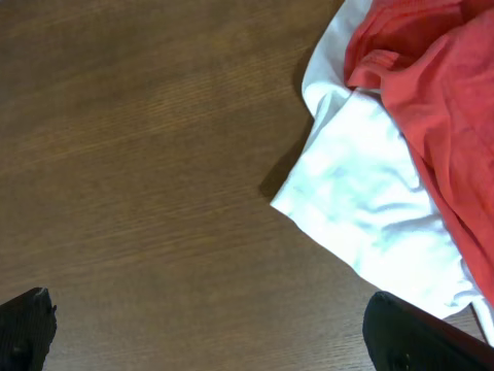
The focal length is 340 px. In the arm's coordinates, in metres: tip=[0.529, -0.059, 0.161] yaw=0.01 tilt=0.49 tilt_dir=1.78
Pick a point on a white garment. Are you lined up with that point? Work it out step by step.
White garment: pixel (354, 199)
Spot straight below the gripper: (232, 240)
Offset right in the picture ≈ 0.086 m
Offset up in the picture ≈ 0.031 m
Picture right, in the arm's axes = (cos(yaw), sin(yaw)) = (cos(0.01), sin(0.01)) = (1.000, 0.010)
Picture up, in the arm's axes = (-sin(yaw), cos(yaw)) = (-0.010, 1.000)
Move = offset right * picture right + offset up * picture up = 0.086 * (1.000, 0.010) + 0.031 * (-0.010, 1.000) = (0.086, 0.032) m
Goal = tip + move = (0.529, -0.059) + (0.086, 0.032) = (0.615, -0.027) m
Length of the move = sqrt(0.086^2 + 0.032^2) = 0.092 m
Lined up (within 0.02 m)? 0.092 >= 0.02, so no
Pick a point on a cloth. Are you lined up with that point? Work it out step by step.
Cloth: pixel (446, 52)
Spot straight below the gripper: (232, 240)
Offset right in the picture ≈ 0.134 m
Offset up in the picture ≈ 0.123 m
Picture right, in the arm's axes = (cos(yaw), sin(yaw)) = (cos(0.01), sin(0.01)) = (1.000, 0.010)
Picture up, in the arm's axes = (-sin(yaw), cos(yaw)) = (-0.010, 1.000)
Move = offset right * picture right + offset up * picture up = 0.134 * (1.000, 0.010) + 0.123 * (-0.010, 1.000) = (0.133, 0.124) m
Goal = tip + move = (0.529, -0.059) + (0.133, 0.124) = (0.662, 0.065) m
Length of the move = sqrt(0.133^2 + 0.124^2) = 0.182 m
Lined up (within 0.02 m)? 0.182 >= 0.02, so no
